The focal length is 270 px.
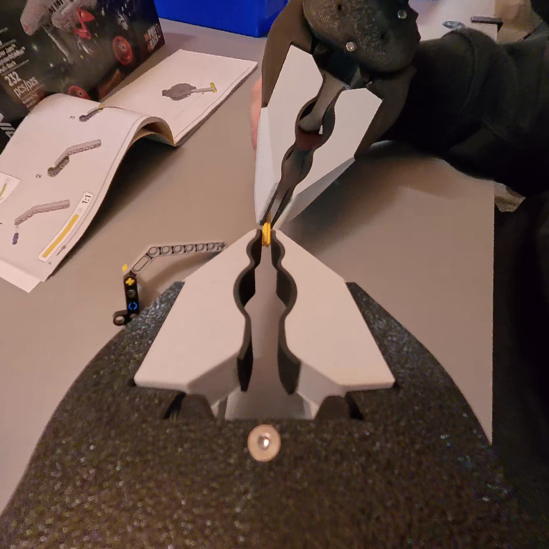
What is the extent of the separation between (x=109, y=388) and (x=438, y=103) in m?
0.286

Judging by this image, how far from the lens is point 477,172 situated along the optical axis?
24.7cm

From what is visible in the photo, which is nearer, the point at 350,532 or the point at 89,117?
the point at 350,532

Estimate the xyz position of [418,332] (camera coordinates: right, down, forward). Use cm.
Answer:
(9.1, 3.6, 17.5)

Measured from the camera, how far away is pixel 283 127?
14.7 cm

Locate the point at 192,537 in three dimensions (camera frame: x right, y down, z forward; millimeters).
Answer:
(-12, 39, 41)

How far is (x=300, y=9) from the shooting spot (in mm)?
147

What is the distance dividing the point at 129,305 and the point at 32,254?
0.339ft

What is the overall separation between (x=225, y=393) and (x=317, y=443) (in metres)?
0.030

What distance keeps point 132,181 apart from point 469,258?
0.289 meters

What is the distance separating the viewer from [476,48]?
0.646ft

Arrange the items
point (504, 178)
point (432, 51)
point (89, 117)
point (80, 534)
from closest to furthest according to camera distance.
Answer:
point (80, 534) < point (432, 51) < point (89, 117) < point (504, 178)

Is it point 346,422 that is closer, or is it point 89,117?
point 346,422

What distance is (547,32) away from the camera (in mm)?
729

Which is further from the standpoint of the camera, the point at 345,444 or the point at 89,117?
the point at 89,117

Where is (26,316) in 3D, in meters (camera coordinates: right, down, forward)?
(-0.167, 0.028, 0.174)

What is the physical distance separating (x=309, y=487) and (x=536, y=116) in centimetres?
30.0

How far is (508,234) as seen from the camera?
221 mm

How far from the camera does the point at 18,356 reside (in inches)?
6.38

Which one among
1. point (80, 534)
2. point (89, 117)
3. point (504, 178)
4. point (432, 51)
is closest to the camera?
point (80, 534)

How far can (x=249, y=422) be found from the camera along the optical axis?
0.179ft

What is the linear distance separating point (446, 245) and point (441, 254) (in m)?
0.011

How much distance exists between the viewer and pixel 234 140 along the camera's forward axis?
0.885ft
